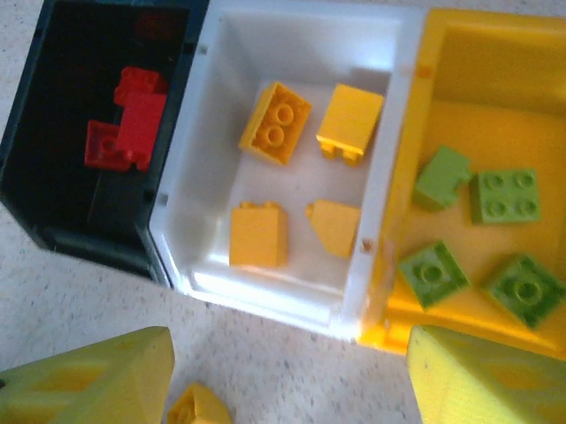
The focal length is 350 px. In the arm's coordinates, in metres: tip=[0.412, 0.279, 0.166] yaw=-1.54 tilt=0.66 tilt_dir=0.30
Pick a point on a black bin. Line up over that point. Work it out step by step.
Black bin: at (62, 79)
Where the gripper would land: (327, 307)
Offset right in the image: about -0.180 m
Offset up in the image: about 0.157 m
Image right, in the arm's axes = (cos(yaw), sin(yaw)) = (cos(-1.54), sin(-1.54)) = (0.031, -1.000)
Image up, in the arm's axes = (-sin(yaw), cos(yaw)) = (1.000, 0.031)
Move = offset right * image right + offset up * image up = -0.180 * (0.031, -1.000) + 0.157 * (1.000, 0.031) = (0.151, 0.185) m
Target = tip + move = (0.412, 0.279) + (0.151, 0.185) = (0.563, 0.464) m
Distance to move = sqrt(0.151^2 + 0.185^2) = 0.239 m
Lined up before moving (within 0.02 m)? 0.239 >= 0.02, so no
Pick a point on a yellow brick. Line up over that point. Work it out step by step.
Yellow brick: at (198, 408)
Where the gripper would land: (327, 307)
Offset right in the image: about -0.089 m
Offset up in the image: about -0.067 m
Image right, in the arm's axes = (cos(yaw), sin(yaw)) = (cos(-1.54), sin(-1.54)) = (0.031, -1.000)
Image up, in the arm's axes = (-sin(yaw), cos(yaw)) = (1.000, 0.031)
Move = offset right * image right + offset up * image up = -0.089 * (0.031, -1.000) + (-0.067) * (1.000, 0.031) = (-0.070, 0.087) m
Target = tip + move = (0.412, 0.279) + (-0.070, 0.087) = (0.342, 0.366) m
Distance to move = sqrt((-0.070)^2 + 0.087^2) = 0.112 m
Lined up before moving (within 0.02 m)? 0.112 >= 0.02, so no
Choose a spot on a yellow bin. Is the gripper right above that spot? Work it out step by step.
Yellow bin: at (482, 79)
Where the gripper would land: (327, 307)
Offset right in the image: about 0.095 m
Offset up in the image: about 0.130 m
Image right, in the arm's axes = (cos(yaw), sin(yaw)) = (cos(-1.54), sin(-1.54)) = (0.031, -1.000)
Image up, in the arm's axes = (-sin(yaw), cos(yaw)) = (1.000, 0.031)
Move = offset right * image right + offset up * image up = 0.095 * (0.031, -1.000) + 0.130 * (1.000, 0.031) = (0.133, -0.091) m
Target = tip + move = (0.412, 0.279) + (0.133, -0.091) = (0.545, 0.188) m
Distance to move = sqrt(0.133^2 + (-0.091)^2) = 0.161 m
Lined up (within 0.02 m)? 0.161 >= 0.02, so no
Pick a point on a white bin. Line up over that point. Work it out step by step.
White bin: at (309, 49)
Where the gripper would land: (327, 307)
Offset right in the image: about -0.005 m
Offset up in the image: about 0.158 m
Image right, in the arm's axes = (cos(yaw), sin(yaw)) = (cos(-1.54), sin(-1.54)) = (0.031, -1.000)
Image up, in the arm's axes = (-sin(yaw), cos(yaw)) = (1.000, 0.031)
Move = offset right * image right + offset up * image up = -0.005 * (0.031, -1.000) + 0.158 * (1.000, 0.031) = (0.158, 0.010) m
Target = tip + move = (0.412, 0.279) + (0.158, 0.010) = (0.570, 0.289) m
Distance to move = sqrt(0.158^2 + 0.010^2) = 0.158 m
Lined up before moving (within 0.02 m)? 0.158 >= 0.02, so no
